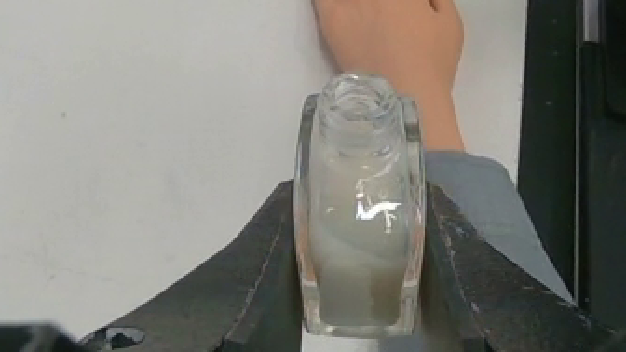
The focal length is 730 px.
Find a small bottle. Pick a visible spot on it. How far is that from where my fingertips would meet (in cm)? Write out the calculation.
Where the fingertips would meet: pixel (363, 199), depth ≈ 14.9 cm
Small bottle: pixel (360, 161), depth ≈ 11.6 cm
Ahead = object depth - fingertip depth = 11.6 - 14.9 = -3.3 cm
Right of the fingertips ≈ 0.0 cm
Down from the fingertips ≈ -1.0 cm
Straight-line distance = sqrt(ahead^2 + right^2 + down^2) = sqrt((-3.3)^2 + 0.0^2 + (-1.0)^2) = 3.4 cm
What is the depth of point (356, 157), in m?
0.116
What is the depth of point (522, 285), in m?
0.094
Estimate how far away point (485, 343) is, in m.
0.073
